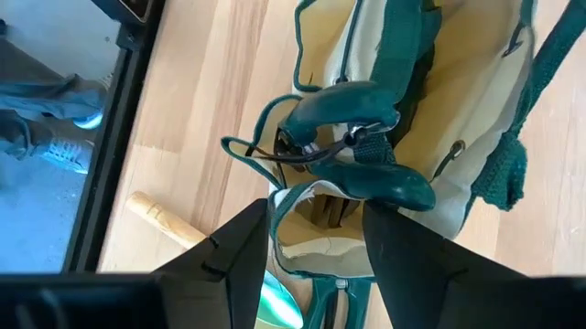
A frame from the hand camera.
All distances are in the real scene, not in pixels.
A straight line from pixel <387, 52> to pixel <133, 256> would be 25.4 centimeters long.
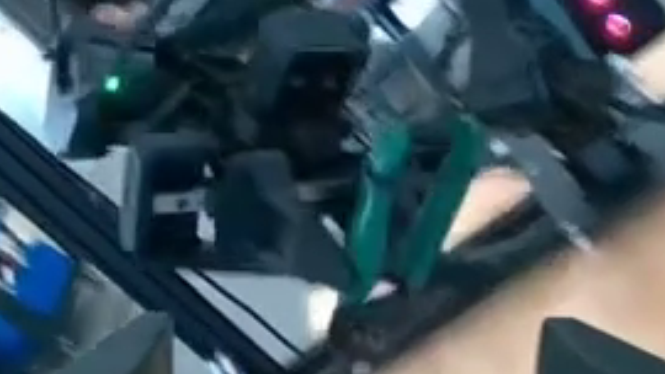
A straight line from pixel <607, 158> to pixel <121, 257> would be 40.9 centimeters long.
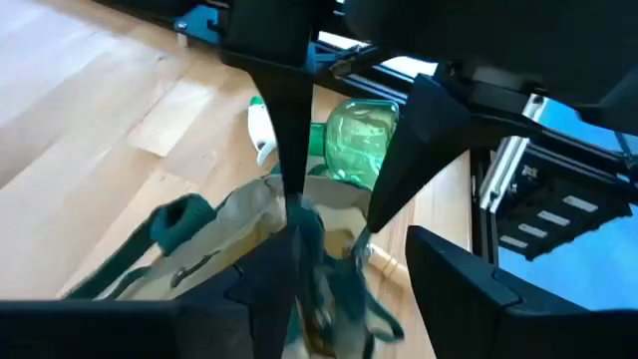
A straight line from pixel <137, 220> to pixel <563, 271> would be 175.7 centimeters long.
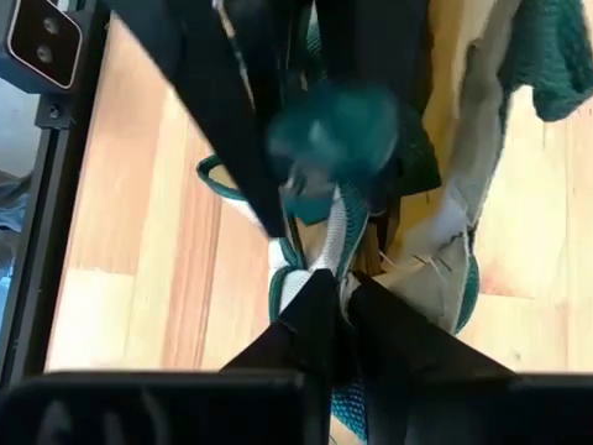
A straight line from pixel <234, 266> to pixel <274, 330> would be 16.0 centimeters long.
